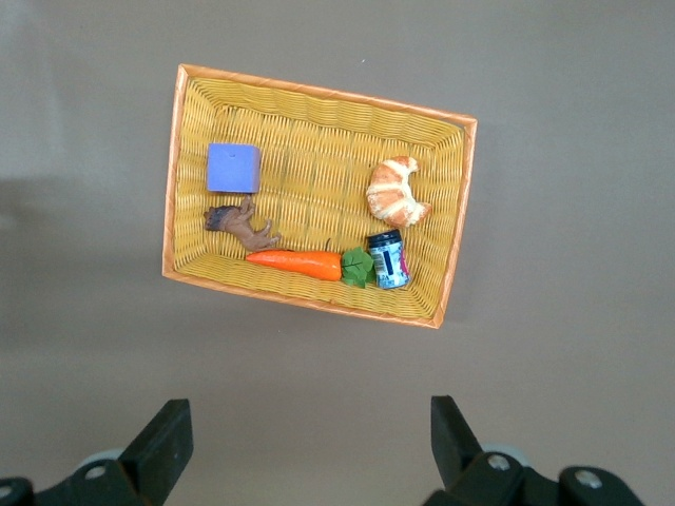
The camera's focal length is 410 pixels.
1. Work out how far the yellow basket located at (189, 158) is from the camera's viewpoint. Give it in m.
0.556 m
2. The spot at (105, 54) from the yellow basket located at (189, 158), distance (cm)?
21.0 cm
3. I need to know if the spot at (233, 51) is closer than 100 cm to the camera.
yes
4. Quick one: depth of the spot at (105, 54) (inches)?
23.1 in
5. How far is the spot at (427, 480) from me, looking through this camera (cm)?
65.4 cm
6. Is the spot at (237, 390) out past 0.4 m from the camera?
yes
